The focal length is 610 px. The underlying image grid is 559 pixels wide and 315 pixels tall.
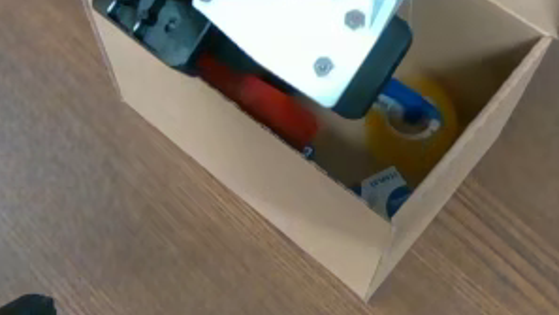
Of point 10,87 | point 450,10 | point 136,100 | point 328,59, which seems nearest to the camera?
point 328,59

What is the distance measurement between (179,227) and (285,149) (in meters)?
0.112

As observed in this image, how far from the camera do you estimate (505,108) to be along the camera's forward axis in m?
0.304

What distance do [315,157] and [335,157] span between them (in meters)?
0.012

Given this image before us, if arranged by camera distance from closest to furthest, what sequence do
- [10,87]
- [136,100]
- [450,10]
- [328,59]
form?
[328,59] < [450,10] < [136,100] < [10,87]

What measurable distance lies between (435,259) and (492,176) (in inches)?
2.57

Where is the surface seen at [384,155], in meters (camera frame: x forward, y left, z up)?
(0.358, -0.063, 0.001)

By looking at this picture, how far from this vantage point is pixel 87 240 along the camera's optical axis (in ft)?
1.134

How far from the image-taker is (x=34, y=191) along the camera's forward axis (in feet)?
1.180

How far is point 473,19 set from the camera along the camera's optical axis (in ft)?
1.010

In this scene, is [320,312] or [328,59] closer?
[328,59]

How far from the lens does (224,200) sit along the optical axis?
13.94 inches

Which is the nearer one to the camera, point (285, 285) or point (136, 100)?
point (285, 285)

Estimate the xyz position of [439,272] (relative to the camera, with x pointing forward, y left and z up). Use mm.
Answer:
(331, -88, -62)

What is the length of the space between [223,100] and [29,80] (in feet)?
0.598

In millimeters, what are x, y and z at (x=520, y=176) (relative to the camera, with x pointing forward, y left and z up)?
(358, -147, -12)

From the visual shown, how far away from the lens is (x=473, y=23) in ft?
1.016

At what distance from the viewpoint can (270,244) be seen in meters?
0.341

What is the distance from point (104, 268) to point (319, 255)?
0.367ft

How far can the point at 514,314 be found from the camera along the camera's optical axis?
31.9cm

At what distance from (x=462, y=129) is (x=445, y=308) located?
0.111m

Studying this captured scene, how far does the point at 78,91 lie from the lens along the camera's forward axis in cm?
39.2

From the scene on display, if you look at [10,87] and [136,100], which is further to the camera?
[10,87]
